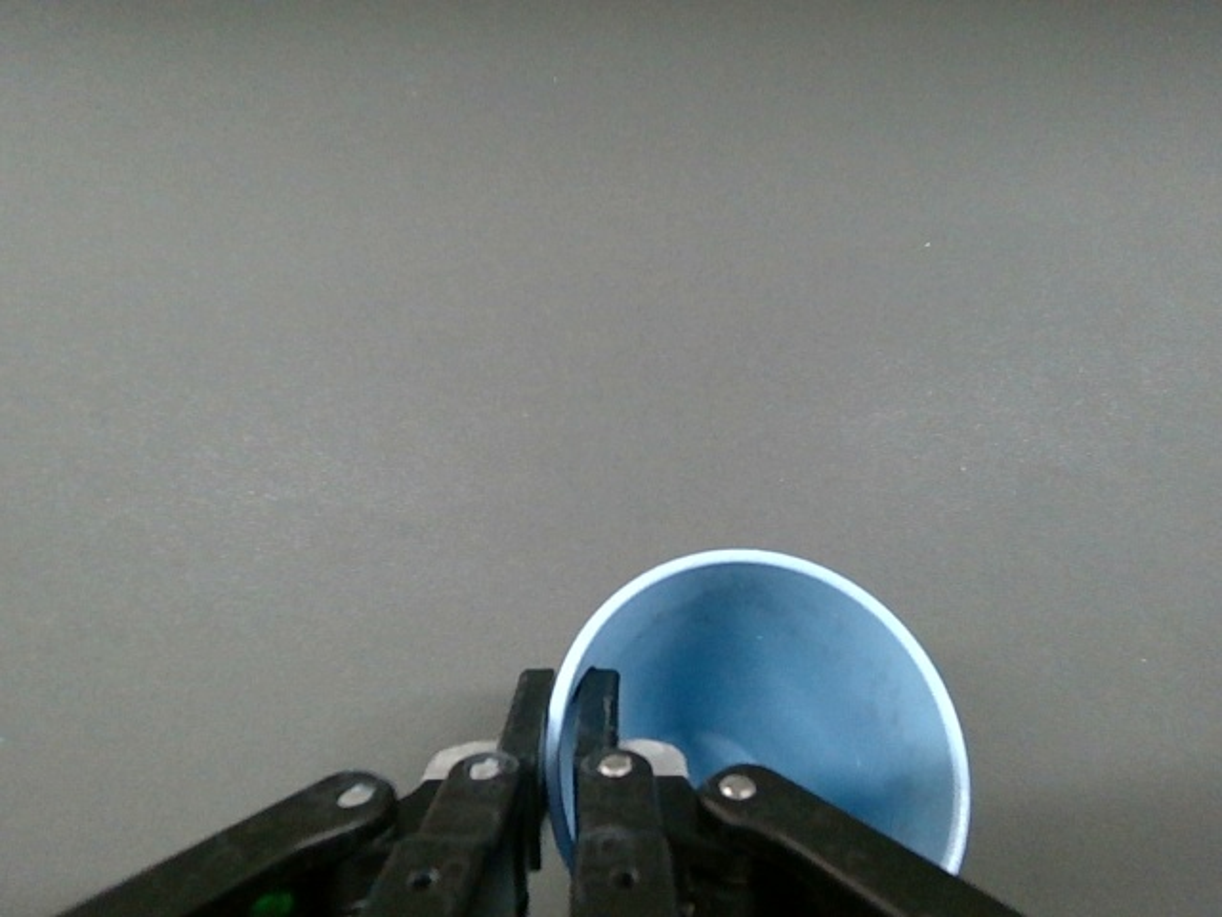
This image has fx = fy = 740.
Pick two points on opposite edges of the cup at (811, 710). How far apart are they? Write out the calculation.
Actual size ≈ 8.0 cm
Edges: (551, 705), (954, 713)
Size in the image = √((954 − 551)² + (713 − 705)²) = 403 px
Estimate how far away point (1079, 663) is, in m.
0.25
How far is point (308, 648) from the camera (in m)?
0.24
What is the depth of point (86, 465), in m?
0.26
